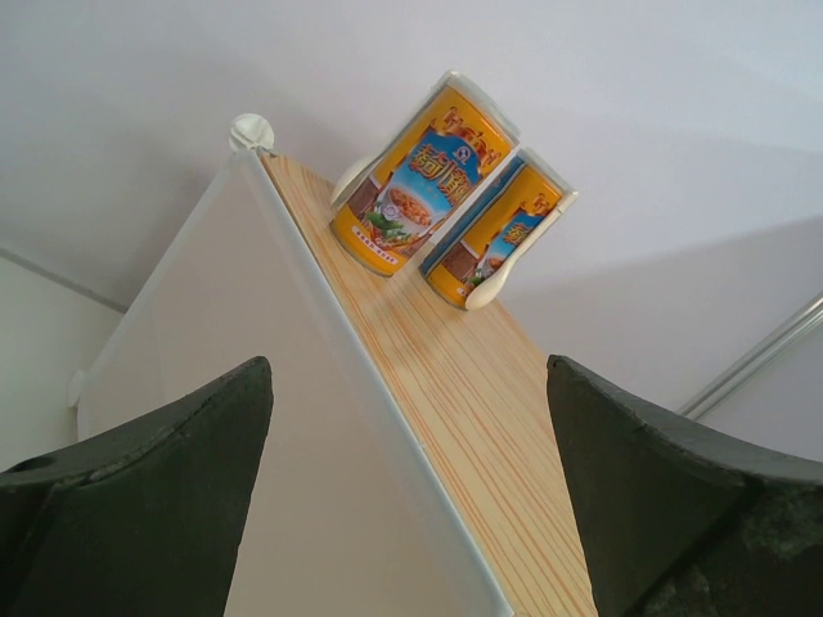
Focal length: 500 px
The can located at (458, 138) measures 65 millimetres across.
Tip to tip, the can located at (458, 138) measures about 141 millimetres.
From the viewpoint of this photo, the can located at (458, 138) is 332 millimetres away.
